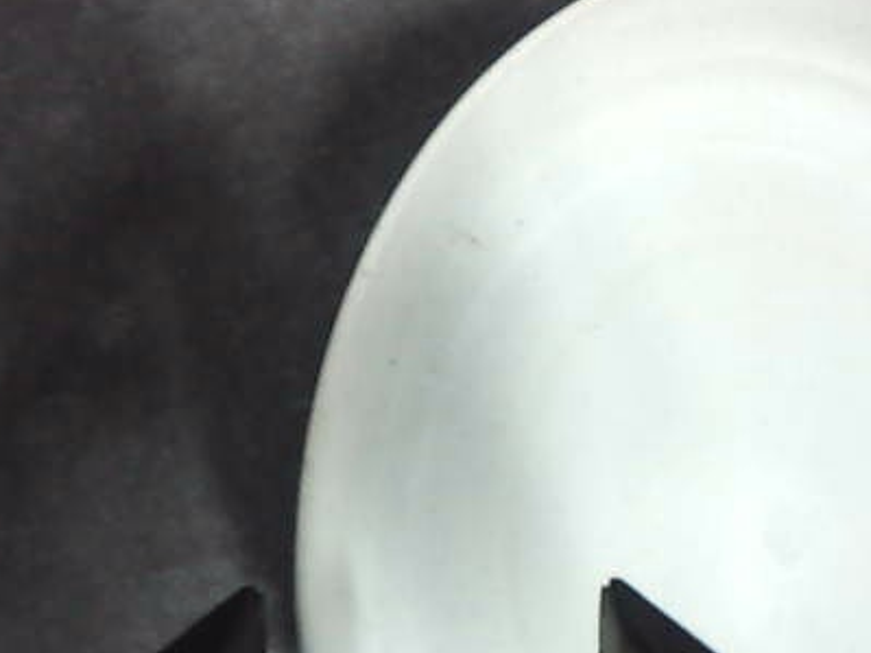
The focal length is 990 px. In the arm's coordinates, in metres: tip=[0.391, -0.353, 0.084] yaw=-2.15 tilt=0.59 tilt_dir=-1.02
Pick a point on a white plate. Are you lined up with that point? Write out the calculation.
White plate: at (749, 416)
Spot straight below the gripper: (378, 598)
Gap right in the image: about 0.076 m
Gap up in the image: about 0.033 m
Image right, in the arm's axes = (cos(yaw), sin(yaw)) = (cos(-2.15), sin(-2.15)) = (-0.547, -0.837)
Image up, in the arm's axes = (-sin(yaw), cos(yaw)) = (0.837, -0.547)
Move = gap right * image right + gap up * image up = 0.076 * (-0.547, -0.837) + 0.033 * (0.837, -0.547) = (-0.014, -0.082) m
New position = tip + move = (0.391, -0.353) + (-0.014, -0.082) = (0.377, -0.435) m
Length of the move = sqrt((-0.014)^2 + (-0.082)^2) = 0.083 m
Lined up (within 0.02 m)? 0.083 >= 0.02, so no
